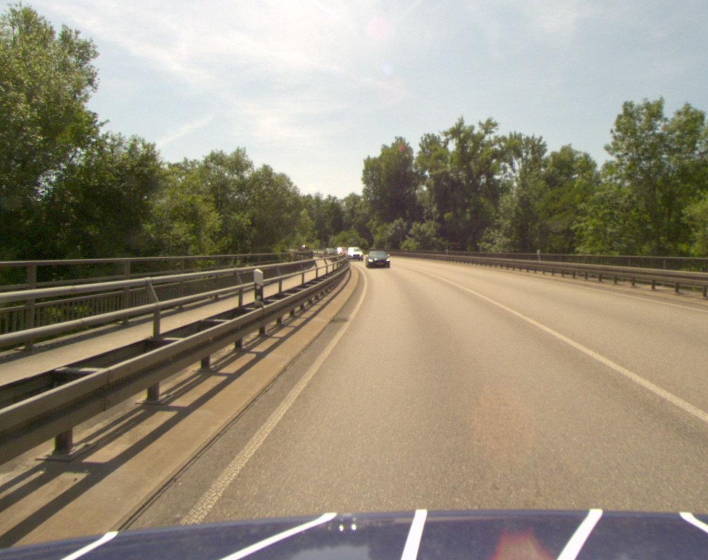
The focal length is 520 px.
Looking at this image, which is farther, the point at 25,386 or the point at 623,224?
the point at 623,224

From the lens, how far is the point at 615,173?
32845 mm

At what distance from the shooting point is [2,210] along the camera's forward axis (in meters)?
19.4

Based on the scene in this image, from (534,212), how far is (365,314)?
55959 millimetres

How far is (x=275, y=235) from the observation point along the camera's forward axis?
5687cm

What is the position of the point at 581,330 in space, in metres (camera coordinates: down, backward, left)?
(0.98, -9.67, -4.52)

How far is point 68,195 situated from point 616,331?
2072cm

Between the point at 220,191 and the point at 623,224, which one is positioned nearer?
the point at 623,224

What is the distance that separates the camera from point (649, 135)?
2983cm

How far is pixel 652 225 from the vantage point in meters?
30.7

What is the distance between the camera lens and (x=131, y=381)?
470cm

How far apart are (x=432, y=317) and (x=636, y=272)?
771 centimetres

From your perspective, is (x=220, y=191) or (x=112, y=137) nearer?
(x=112, y=137)

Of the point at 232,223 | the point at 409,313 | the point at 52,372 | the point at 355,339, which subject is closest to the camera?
the point at 52,372

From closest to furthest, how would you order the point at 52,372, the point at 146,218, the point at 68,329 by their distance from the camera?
1. the point at 52,372
2. the point at 68,329
3. the point at 146,218

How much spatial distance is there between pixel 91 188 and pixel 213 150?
133 ft

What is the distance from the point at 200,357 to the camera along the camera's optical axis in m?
5.84

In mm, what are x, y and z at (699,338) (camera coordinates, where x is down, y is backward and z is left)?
(1014, -8181, -5954)

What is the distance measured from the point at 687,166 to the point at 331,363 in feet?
92.8

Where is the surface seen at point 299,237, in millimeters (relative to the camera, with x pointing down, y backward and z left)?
(-5433, -65262, 6086)

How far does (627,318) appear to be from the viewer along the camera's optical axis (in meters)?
10.8

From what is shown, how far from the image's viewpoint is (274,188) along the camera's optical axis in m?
58.5

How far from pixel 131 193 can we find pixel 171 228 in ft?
8.69
